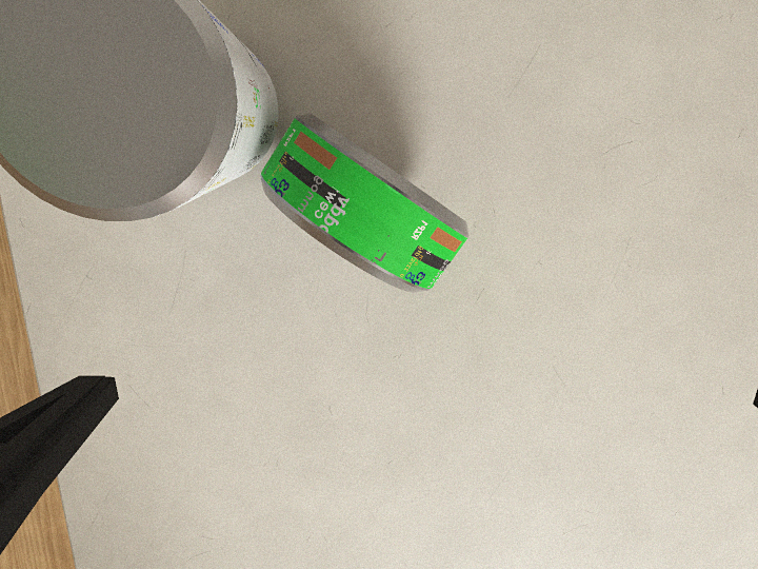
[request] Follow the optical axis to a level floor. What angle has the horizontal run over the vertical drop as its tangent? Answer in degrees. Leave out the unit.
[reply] 17
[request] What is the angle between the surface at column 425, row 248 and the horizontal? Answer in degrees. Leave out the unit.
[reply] 33
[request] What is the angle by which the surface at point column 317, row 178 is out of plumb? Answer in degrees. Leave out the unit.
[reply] 55
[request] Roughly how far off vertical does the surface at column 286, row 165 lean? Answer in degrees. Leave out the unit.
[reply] 35
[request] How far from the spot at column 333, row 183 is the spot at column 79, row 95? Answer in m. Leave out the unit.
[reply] 0.08
